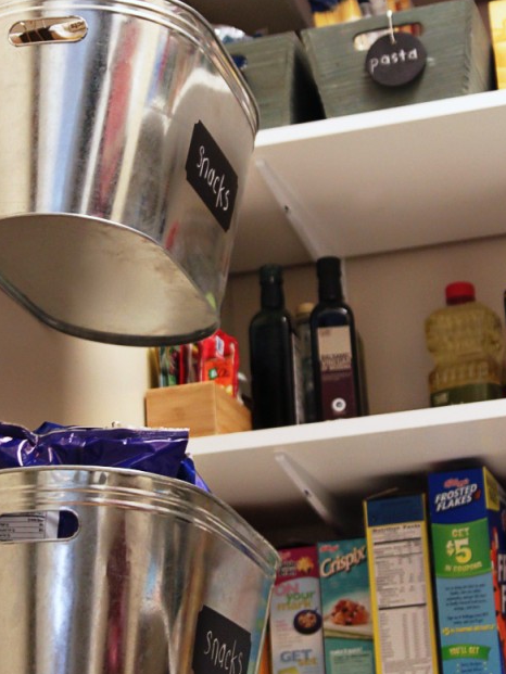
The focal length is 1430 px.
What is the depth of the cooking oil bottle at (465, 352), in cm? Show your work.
Edges: (461, 281), (469, 402)
Actual size ~ 16.0 cm
Size in the image = sqrt((469 - 461)**2 + (402 - 281)**2) = 121 px
Distance = focal length * actual size / size in the image = 1430 * 16.0 / 121 = 189.1 cm
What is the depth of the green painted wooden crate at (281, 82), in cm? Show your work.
Edges: (259, 36), (289, 126)
Actual size ~ 12.4 cm
Size in the image = sqrt((289 - 259)**2 + (126 - 36)**2) = 95 px
Distance = focal length * actual size / size in the image = 1430 * 12.4 / 95 = 186.7 cm
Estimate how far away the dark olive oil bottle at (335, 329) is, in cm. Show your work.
Edges: (324, 257), (342, 418)
Actual size ~ 20.7 cm
Size in the image = sqrt((342 - 324)**2 + (418 - 257)**2) = 162 px
Distance = focal length * actual size / size in the image = 1430 * 20.7 / 162 = 182.7 cm
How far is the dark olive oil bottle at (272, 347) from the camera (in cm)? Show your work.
Edges: (271, 265), (278, 427)
Actual size ~ 21.2 cm
Size in the image = sqrt((278 - 271)**2 + (427 - 265)**2) = 162 px
Distance = focal length * actual size / size in the image = 1430 * 21.2 / 162 = 187.1 cm
